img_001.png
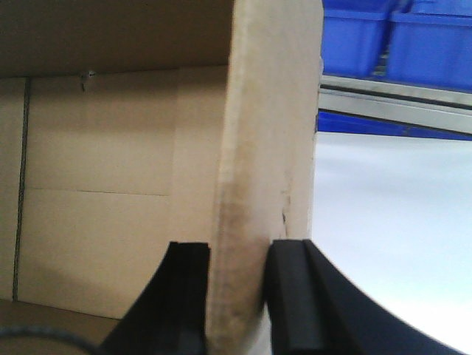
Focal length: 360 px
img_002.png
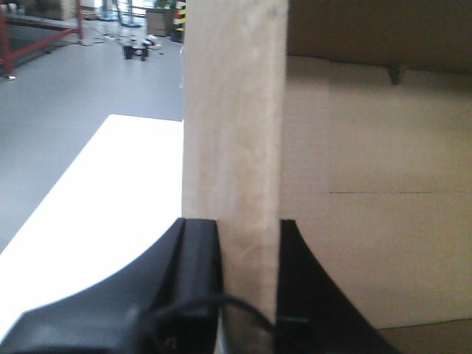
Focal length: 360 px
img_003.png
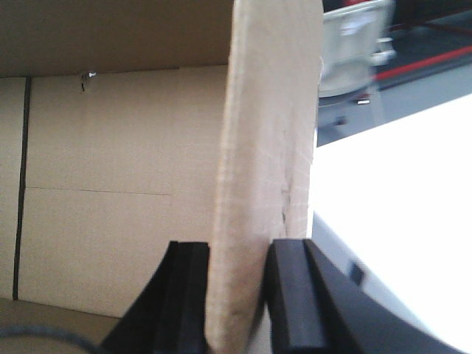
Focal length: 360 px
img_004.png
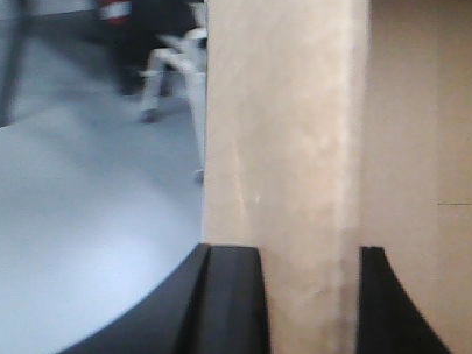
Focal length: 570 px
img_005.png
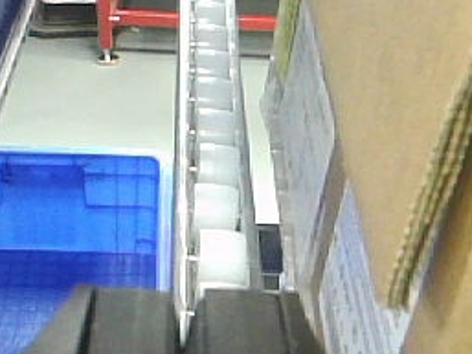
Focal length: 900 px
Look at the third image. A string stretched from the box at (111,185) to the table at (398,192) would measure 529 mm.
